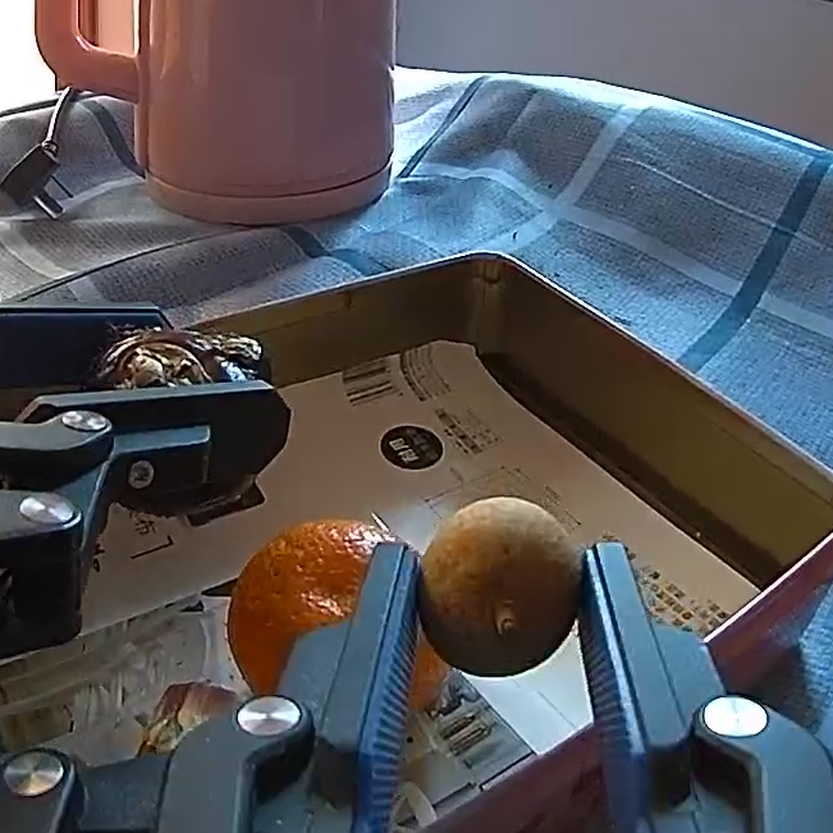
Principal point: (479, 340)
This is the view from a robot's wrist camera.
> Using the camera axes x right, y up, z forward, what are the x, y, z coordinates of the pink kettle in mm?
(-106, 166, 333)
